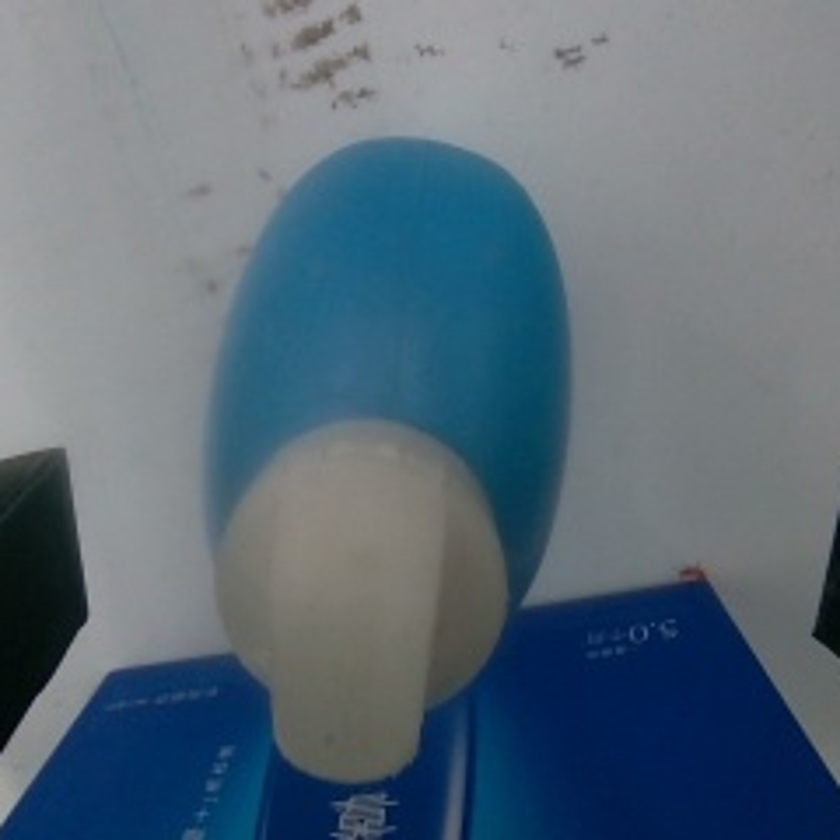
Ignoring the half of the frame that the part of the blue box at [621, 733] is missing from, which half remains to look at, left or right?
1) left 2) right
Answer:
2
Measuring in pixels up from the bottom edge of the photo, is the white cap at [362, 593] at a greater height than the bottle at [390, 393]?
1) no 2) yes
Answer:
1
